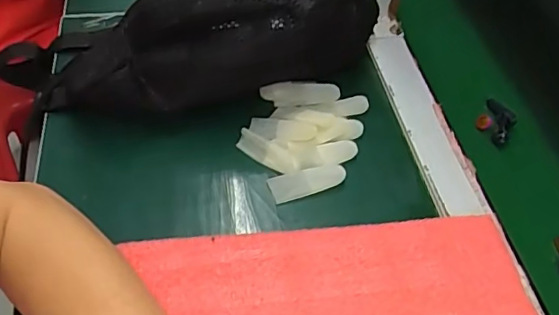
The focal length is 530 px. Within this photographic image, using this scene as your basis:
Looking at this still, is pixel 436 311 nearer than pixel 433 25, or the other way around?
pixel 436 311

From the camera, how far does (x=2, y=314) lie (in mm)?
723

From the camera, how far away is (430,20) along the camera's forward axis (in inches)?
23.39

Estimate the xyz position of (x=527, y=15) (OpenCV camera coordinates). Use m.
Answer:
(0.374, -0.214, 0.796)

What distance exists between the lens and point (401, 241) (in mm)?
363

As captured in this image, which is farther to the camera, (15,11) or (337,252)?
(15,11)

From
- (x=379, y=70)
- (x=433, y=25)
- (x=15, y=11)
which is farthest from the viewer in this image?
(x=15, y=11)

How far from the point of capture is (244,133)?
0.424 meters

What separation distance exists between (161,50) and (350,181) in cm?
17.6

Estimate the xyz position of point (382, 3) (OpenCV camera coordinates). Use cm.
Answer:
(10.0, -15.1, 51.7)

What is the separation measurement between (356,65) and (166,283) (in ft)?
0.888

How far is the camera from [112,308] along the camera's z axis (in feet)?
0.894

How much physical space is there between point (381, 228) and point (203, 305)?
13.2cm

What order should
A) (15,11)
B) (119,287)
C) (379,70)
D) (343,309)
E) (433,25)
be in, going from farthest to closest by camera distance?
(15,11), (433,25), (379,70), (343,309), (119,287)

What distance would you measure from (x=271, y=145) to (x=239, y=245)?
94 mm

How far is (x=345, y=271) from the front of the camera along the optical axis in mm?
349

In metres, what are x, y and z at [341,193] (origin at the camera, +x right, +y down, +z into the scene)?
(0.047, 0.027, 0.399)

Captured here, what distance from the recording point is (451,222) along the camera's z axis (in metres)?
0.374

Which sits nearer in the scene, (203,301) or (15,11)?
(203,301)

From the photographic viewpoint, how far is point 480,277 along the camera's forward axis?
13.68 inches

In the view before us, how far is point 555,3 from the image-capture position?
0.796m

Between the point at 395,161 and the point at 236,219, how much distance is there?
0.442ft

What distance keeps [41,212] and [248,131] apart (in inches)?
6.82
